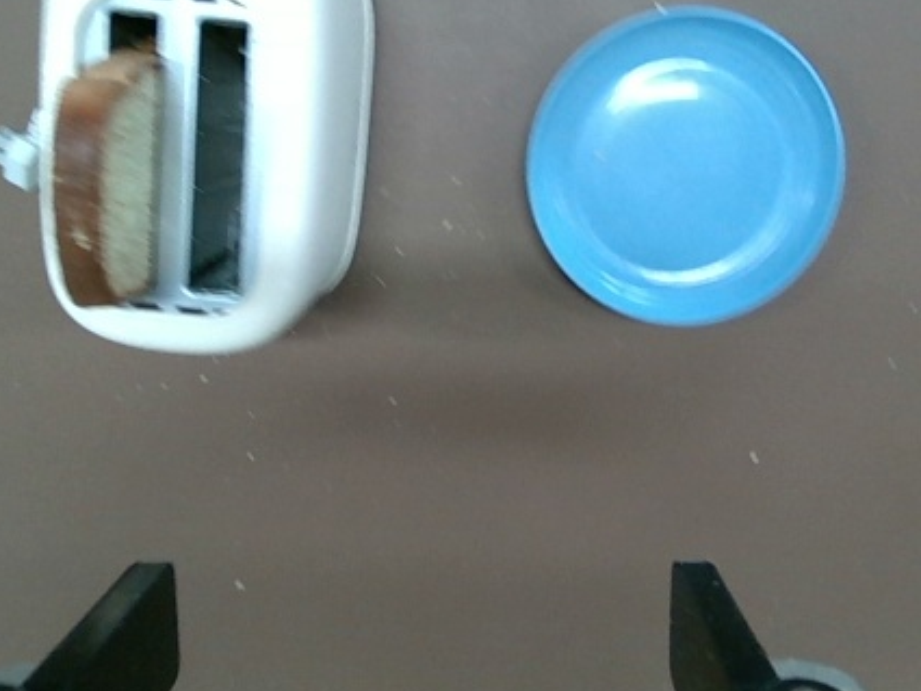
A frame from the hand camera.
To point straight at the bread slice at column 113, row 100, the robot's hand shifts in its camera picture up.
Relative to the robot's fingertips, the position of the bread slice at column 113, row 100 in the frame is higher.
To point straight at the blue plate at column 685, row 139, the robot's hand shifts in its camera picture up.
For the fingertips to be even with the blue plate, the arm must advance 38.6 centimetres.
